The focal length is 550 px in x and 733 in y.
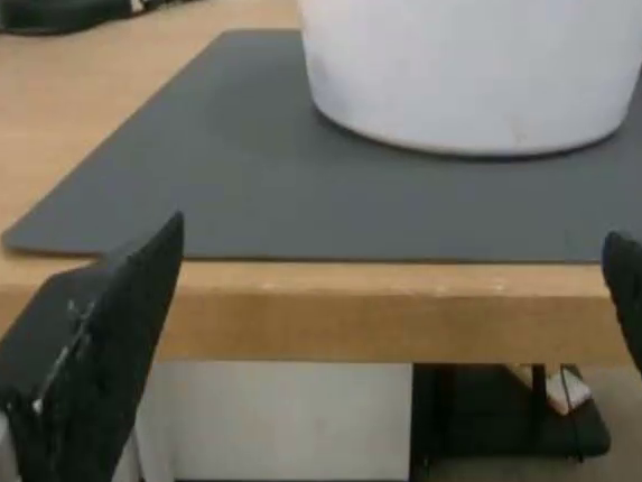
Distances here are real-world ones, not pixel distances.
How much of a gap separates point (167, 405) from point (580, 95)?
0.981m

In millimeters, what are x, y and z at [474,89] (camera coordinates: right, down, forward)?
(74, -55, 257)

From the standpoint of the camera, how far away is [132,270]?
0.107 metres

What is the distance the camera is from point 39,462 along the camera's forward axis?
8.1cm

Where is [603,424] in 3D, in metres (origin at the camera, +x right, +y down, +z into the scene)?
(0.655, 0.318, 1.215)

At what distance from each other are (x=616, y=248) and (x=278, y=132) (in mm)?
233

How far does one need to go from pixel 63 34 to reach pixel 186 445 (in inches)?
28.53

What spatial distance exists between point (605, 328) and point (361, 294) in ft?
0.313

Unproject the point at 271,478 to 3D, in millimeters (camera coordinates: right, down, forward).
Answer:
(-101, 370, 1135)

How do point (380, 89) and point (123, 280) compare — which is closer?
point (123, 280)

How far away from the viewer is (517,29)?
242 millimetres

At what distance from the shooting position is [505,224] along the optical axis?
0.234m

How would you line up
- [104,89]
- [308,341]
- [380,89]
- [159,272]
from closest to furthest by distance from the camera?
[159,272]
[308,341]
[380,89]
[104,89]

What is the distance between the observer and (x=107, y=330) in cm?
9.6

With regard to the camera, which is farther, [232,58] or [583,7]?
[232,58]

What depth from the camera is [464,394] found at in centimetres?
129.1

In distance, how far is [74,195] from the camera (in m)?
0.265

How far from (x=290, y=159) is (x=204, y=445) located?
0.922 metres

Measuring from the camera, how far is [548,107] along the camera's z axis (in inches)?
10.44

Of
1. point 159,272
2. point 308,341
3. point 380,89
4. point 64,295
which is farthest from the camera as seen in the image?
point 380,89

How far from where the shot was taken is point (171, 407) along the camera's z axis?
1.096 metres

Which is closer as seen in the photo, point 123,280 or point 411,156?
point 123,280

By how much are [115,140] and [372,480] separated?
36.50 inches
